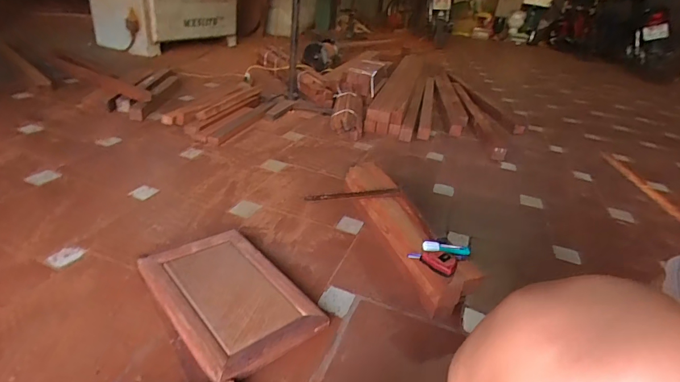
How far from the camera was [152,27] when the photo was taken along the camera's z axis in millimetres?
2418

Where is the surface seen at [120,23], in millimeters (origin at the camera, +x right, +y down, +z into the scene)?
(-1390, -1062, 2432)

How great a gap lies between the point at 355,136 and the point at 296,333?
1088 millimetres

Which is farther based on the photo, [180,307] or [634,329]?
[180,307]

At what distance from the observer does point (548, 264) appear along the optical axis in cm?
112.5

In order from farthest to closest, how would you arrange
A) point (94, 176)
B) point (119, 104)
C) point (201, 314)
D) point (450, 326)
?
1. point (119, 104)
2. point (94, 176)
3. point (450, 326)
4. point (201, 314)

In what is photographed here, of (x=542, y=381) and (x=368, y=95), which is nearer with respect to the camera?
(x=542, y=381)

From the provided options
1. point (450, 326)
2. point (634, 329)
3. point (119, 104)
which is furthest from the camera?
point (119, 104)

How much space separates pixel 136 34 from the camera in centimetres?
241.7

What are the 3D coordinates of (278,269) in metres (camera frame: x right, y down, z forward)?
(-0.141, 0.182, 0.886)

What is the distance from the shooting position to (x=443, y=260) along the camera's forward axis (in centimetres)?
81.5

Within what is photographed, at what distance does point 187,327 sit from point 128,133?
3.465ft

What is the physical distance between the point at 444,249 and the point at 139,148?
113.3 cm

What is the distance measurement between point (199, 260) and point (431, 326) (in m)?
0.532

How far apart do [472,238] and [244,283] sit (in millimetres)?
680

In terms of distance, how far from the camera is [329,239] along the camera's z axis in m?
1.058

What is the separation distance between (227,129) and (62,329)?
100.3 cm

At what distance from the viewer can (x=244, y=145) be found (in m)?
1.512

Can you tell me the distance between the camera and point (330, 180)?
136.6 cm

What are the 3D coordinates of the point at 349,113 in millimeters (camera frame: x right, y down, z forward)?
(42, -346, 1708)

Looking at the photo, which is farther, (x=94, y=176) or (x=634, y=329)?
(x=94, y=176)

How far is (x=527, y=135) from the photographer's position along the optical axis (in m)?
2.104

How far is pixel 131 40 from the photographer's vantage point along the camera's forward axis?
2476 millimetres
